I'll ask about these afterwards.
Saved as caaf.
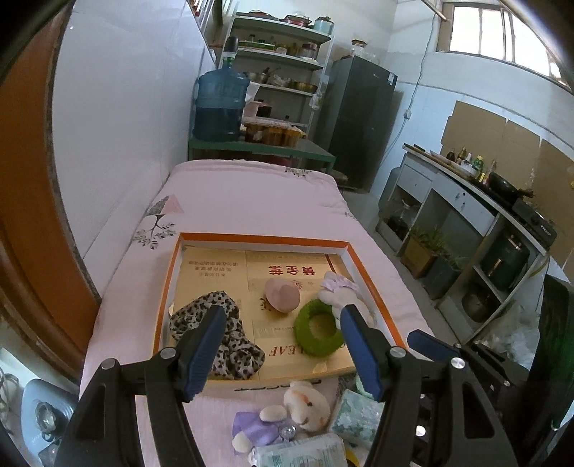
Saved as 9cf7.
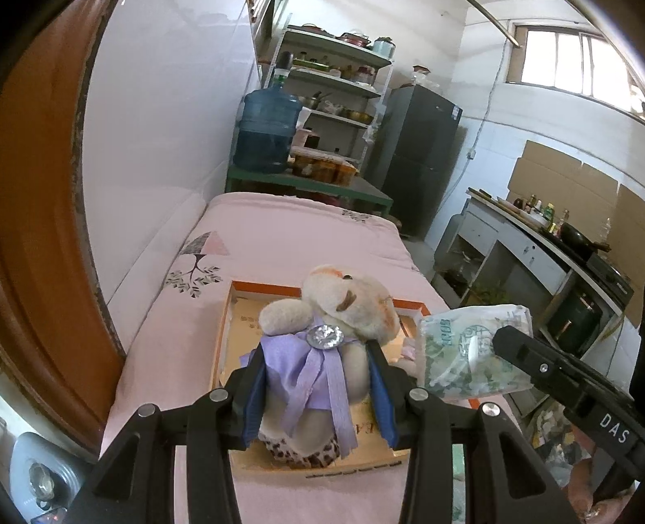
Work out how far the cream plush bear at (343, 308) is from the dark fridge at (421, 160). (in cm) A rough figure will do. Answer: Around 238 cm, point to point.
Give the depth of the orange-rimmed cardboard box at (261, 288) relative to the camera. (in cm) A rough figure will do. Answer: Around 32 cm.
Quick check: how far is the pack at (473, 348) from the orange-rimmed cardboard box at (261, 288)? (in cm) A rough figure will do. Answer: I get 26 cm.
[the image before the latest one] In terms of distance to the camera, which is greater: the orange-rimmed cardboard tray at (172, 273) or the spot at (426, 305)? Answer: The spot at (426, 305) lies farther out.
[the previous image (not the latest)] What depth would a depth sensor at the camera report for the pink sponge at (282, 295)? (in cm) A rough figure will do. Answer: Looks like 27 cm.
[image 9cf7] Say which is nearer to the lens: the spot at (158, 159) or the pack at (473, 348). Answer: The pack at (473, 348) is closer.
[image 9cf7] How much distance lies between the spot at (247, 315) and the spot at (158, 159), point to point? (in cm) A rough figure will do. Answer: ~24 cm
